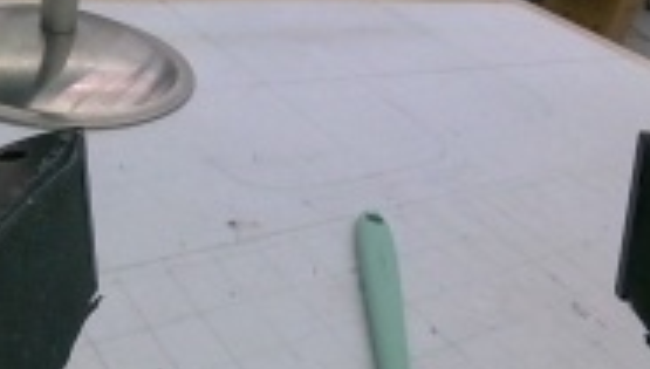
1. Estimate, in the real 3D scene, the distance from the surface at (493, 103) to the surface at (258, 212).
roughly 9.3 inches
2. Estimate, in the real 3D scene, the distance from the surface at (152, 152) to the surface at (433, 145).
roughly 6.3 inches
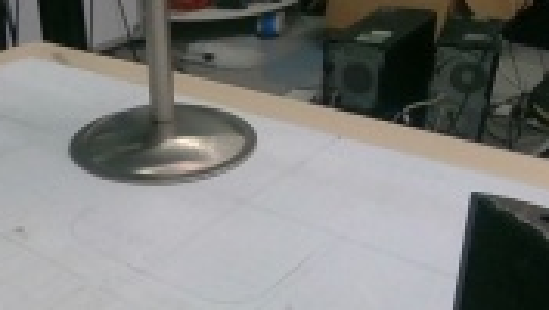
3. Estimate, in the real 3D scene, the distance from the surface at (355, 94) to the surface at (500, 234).
roughly 70.2 inches
4. Estimate, in the real 3D scene, the distance from the surface at (379, 249) to the surface at (348, 299).
roughly 2.1 inches
